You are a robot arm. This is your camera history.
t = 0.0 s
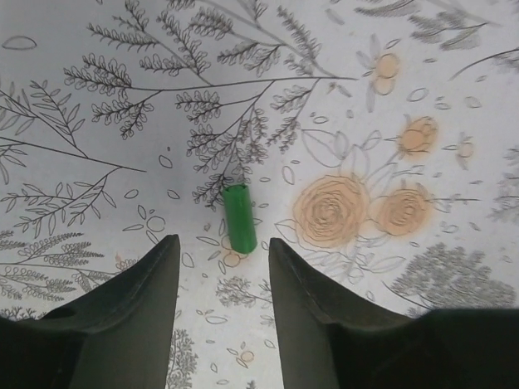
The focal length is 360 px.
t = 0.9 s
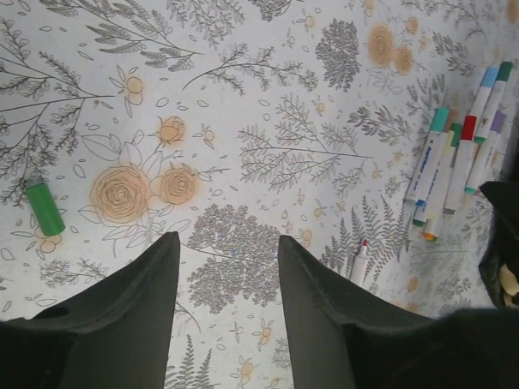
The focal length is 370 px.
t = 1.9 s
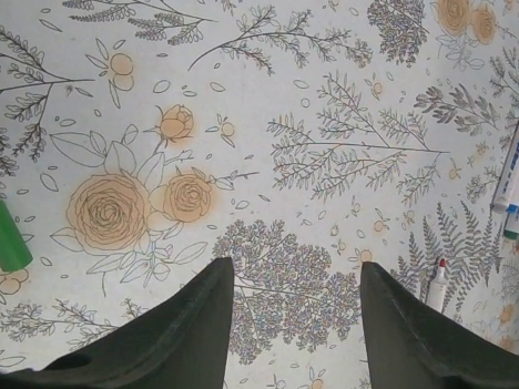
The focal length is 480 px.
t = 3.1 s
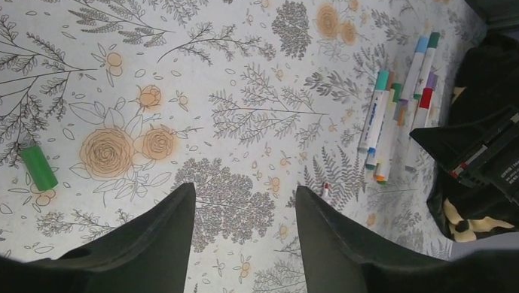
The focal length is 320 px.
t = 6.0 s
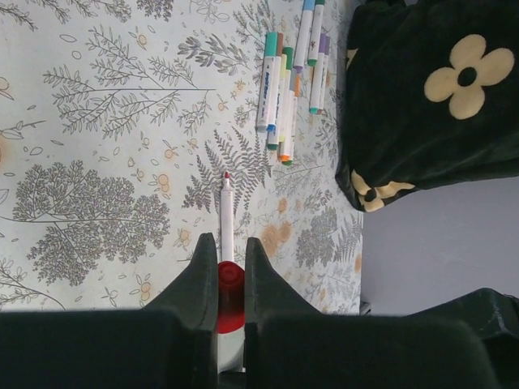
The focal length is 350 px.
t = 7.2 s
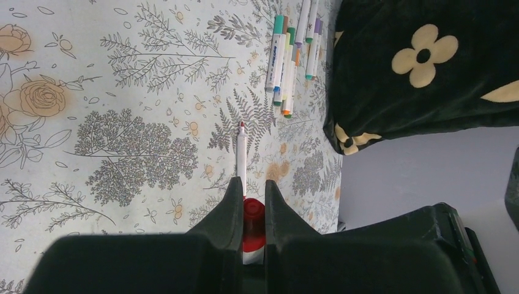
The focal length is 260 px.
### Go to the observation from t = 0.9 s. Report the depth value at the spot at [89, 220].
227 mm from the camera.

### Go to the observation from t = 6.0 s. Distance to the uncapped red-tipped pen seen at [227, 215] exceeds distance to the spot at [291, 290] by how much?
292 mm farther.

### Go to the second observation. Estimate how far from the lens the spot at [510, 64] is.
About 522 mm.

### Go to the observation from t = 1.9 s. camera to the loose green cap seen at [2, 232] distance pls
Roughly 214 mm.

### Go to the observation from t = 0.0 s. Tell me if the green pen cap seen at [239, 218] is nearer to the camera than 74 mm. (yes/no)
No.

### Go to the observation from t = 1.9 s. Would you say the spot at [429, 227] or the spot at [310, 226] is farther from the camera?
The spot at [429, 227] sits farther back.

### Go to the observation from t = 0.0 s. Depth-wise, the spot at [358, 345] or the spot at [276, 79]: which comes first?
The spot at [358, 345], I think.

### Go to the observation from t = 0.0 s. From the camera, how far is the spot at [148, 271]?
About 101 mm.

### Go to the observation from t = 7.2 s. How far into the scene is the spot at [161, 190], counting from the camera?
Approximately 279 mm.

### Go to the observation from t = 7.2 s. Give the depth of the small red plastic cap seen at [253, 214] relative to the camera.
Looks like 128 mm.

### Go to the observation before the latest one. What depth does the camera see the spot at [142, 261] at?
294 mm, roughly.

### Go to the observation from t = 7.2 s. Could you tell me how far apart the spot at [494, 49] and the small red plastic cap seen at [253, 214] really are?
About 534 mm.

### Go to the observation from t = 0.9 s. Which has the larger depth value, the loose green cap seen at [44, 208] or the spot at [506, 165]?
Probably the spot at [506, 165].

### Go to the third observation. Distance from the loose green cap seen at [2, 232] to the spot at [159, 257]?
74 mm or so.

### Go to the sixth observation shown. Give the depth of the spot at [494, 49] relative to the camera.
That's 433 mm.

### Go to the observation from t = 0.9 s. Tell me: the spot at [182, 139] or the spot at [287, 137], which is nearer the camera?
The spot at [182, 139] is closer.

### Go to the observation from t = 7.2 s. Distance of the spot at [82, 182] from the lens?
216 mm.

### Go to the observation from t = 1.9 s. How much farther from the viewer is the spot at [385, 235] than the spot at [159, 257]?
85 mm more distance.

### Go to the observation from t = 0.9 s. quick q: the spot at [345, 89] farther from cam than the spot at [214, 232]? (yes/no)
Yes.

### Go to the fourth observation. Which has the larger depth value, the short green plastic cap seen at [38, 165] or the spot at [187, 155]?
That would be the spot at [187, 155].

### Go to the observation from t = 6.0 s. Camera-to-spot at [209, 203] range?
Approximately 360 mm.

